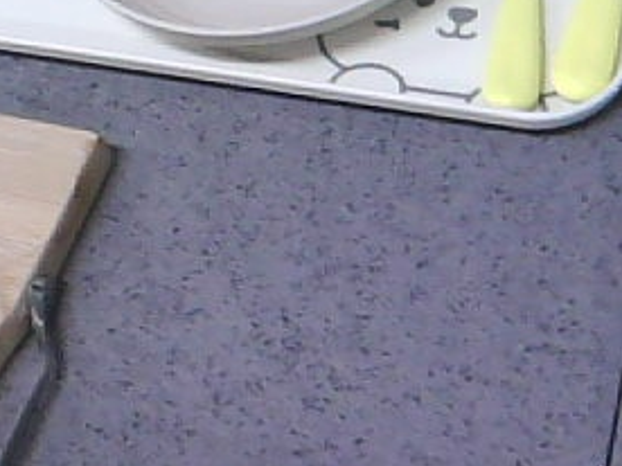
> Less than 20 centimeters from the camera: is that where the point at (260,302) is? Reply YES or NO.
NO.
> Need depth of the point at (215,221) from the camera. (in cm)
Estimated at 42.4 centimeters.
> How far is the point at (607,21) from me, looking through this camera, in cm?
Close to 42.1 centimeters.
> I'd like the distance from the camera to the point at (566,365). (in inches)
Somewhere near 14.5 inches.
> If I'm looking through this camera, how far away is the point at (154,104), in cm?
45.9 centimeters.
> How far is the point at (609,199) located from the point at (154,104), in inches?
That's roughly 7.4 inches.
